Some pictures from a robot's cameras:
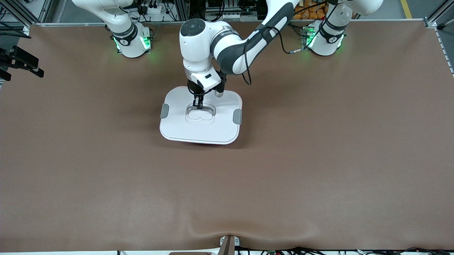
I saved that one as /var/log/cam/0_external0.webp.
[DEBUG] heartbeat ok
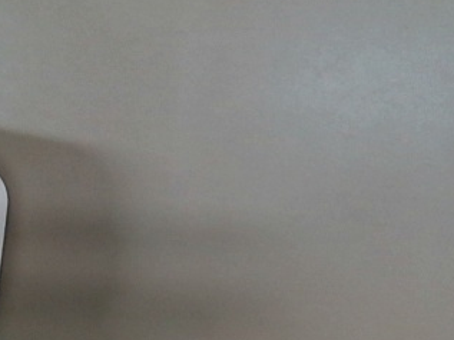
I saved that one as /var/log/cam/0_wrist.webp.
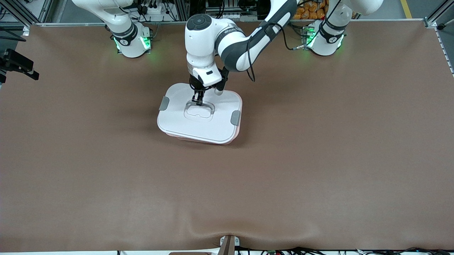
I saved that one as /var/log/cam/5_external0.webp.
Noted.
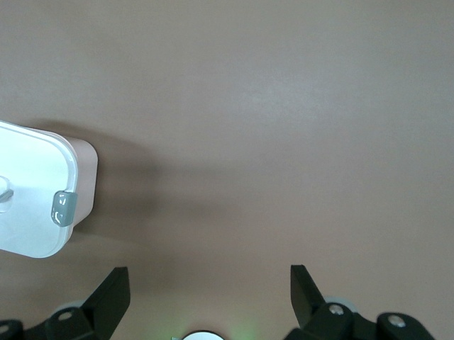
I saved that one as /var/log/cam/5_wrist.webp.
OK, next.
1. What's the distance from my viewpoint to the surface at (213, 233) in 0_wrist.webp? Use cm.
About 64.4cm.
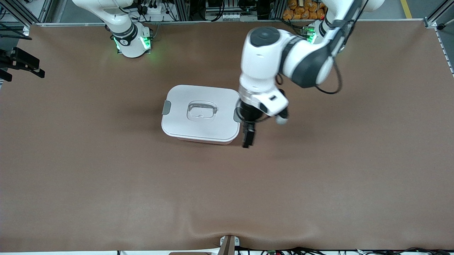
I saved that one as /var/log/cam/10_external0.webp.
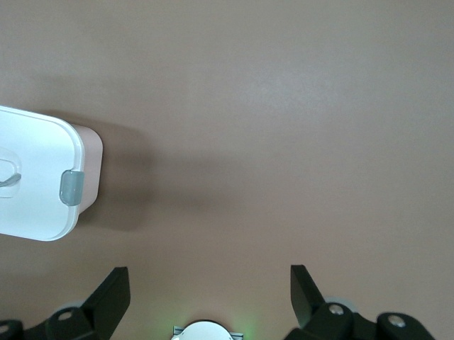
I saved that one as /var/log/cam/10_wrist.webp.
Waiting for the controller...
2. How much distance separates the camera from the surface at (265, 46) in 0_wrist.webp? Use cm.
It's 62.9cm away.
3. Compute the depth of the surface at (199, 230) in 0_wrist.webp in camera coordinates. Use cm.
It's 64.6cm away.
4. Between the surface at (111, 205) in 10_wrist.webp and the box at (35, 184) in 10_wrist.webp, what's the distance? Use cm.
About 19.4cm apart.
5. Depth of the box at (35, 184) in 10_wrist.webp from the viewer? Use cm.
Around 50.0cm.
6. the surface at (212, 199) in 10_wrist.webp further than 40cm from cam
yes
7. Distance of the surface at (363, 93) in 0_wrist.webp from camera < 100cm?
yes
